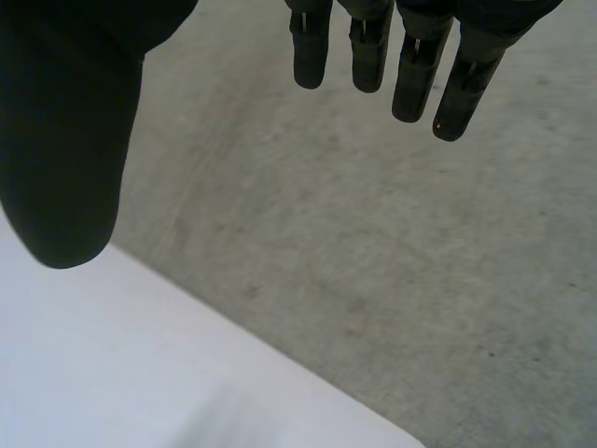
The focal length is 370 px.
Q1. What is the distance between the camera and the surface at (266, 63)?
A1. 68.0 cm

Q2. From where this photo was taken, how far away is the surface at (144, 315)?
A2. 58.6 cm

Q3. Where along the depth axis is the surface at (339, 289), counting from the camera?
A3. 68.7 cm

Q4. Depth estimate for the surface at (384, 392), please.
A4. 68.9 cm

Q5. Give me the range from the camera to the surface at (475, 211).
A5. 63.9 cm

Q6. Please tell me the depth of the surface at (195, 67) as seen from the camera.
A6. 70.1 cm

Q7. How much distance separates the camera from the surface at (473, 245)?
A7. 64.4 cm

